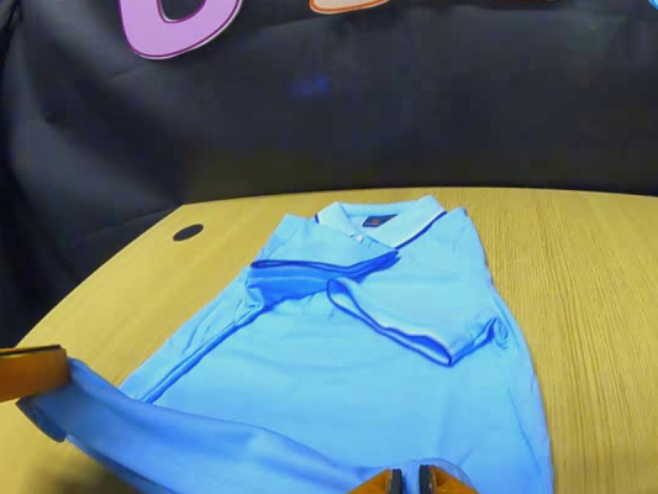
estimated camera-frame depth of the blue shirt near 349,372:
10.8 inches.
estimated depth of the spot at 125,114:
24.4 inches.
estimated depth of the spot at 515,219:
17.0 inches.
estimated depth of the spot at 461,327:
10.6 inches.
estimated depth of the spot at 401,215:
18.4 inches.
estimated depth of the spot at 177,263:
20.6 inches.
